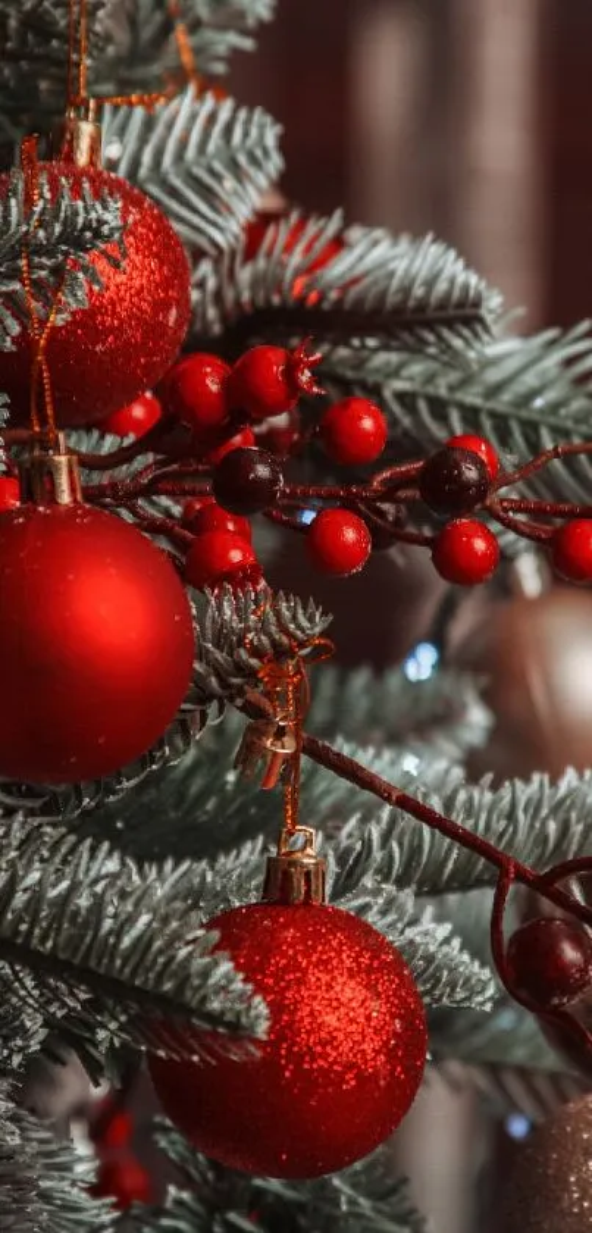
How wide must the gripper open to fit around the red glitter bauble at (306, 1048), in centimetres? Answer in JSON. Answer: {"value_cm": 5.7}
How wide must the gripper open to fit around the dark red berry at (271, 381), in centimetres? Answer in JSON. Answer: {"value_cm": 1.6}
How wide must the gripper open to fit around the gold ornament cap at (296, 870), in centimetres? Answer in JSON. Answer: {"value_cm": 1.3}
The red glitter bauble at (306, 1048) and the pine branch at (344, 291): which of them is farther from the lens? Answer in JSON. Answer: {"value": "pine branch"}
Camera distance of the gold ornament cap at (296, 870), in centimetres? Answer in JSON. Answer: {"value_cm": 48.5}
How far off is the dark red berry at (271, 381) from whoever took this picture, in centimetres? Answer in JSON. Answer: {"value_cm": 48.4}
